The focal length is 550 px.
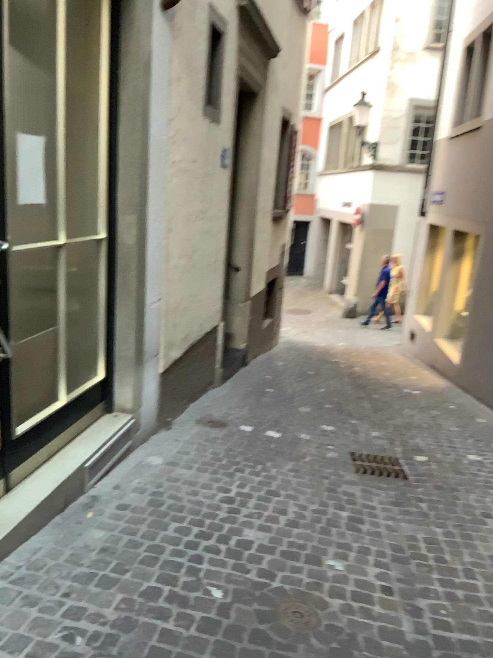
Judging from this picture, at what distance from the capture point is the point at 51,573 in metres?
2.15

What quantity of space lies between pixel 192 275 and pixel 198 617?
2.46m

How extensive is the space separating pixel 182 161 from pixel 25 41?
1455 millimetres

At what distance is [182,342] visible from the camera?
4.03 m

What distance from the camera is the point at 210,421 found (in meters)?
4.19

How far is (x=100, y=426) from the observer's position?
10.2ft

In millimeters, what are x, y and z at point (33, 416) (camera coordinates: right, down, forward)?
(-1007, 449, 2611)

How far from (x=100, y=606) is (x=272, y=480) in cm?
150

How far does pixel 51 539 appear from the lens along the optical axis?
2.37 metres

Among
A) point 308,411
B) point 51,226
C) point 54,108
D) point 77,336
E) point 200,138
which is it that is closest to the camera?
point 54,108

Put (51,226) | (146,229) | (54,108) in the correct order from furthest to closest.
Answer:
(146,229) > (51,226) > (54,108)

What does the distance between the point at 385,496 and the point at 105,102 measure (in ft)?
9.00

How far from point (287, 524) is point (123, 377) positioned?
1334 mm

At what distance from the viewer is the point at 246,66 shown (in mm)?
4902

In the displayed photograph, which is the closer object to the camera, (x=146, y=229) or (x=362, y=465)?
(x=146, y=229)

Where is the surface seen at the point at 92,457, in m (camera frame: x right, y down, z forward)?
(-0.80, 0.70, 2.86)

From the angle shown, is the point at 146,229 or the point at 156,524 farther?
the point at 146,229

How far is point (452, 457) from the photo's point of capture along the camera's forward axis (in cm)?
414

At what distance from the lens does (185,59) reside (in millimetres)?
3369

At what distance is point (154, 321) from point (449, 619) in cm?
218

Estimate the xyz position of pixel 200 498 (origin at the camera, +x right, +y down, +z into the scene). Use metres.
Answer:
(-0.24, 0.95, 2.94)

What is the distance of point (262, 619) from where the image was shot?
6.78 feet

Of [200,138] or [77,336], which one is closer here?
[77,336]
